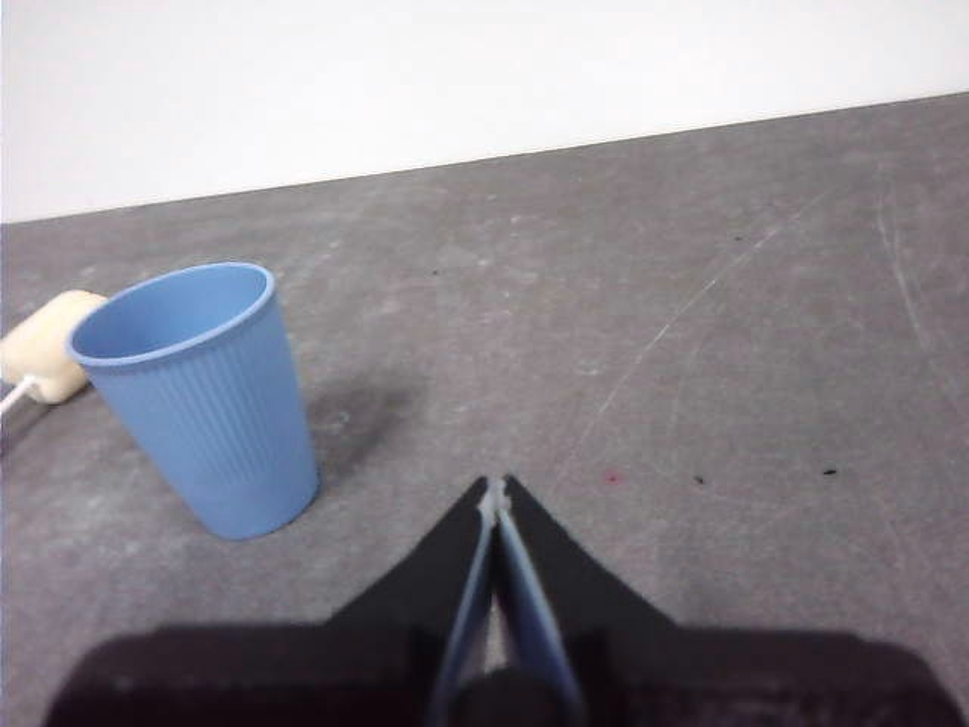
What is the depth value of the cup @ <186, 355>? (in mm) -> 249 millimeters
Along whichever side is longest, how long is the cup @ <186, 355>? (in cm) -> 12.1 centimeters
